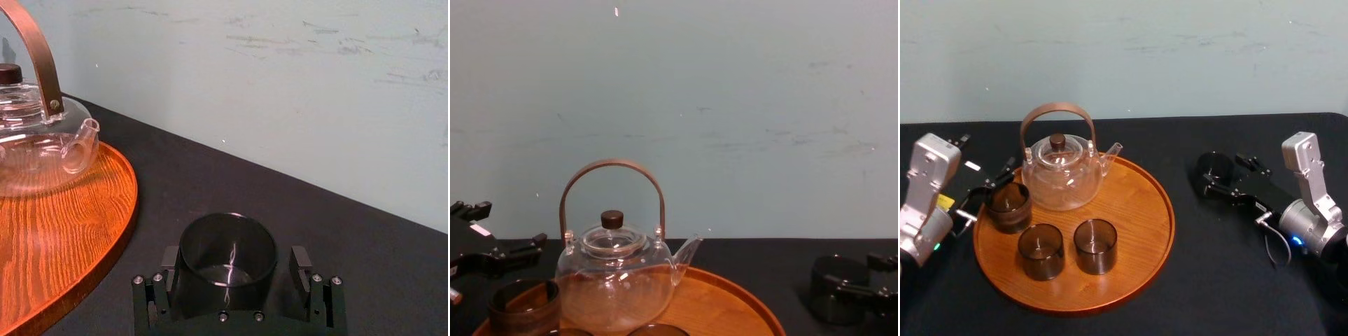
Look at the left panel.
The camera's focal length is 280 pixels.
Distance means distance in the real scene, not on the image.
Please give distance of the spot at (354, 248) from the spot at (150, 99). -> 39 centimetres.
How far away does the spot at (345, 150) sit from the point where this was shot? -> 34 centimetres.
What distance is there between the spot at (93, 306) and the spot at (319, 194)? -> 27 centimetres.
